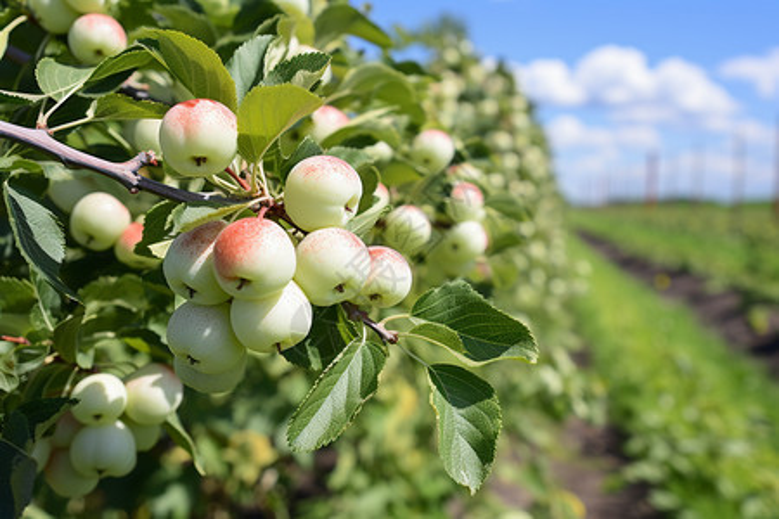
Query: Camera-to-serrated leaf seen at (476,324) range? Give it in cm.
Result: About 57.1 centimeters
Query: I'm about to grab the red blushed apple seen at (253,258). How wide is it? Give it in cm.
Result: About 4.0 centimeters
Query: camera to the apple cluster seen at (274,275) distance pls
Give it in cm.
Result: About 51.3 centimeters
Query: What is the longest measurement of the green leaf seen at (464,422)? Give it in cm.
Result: About 7.0 centimeters
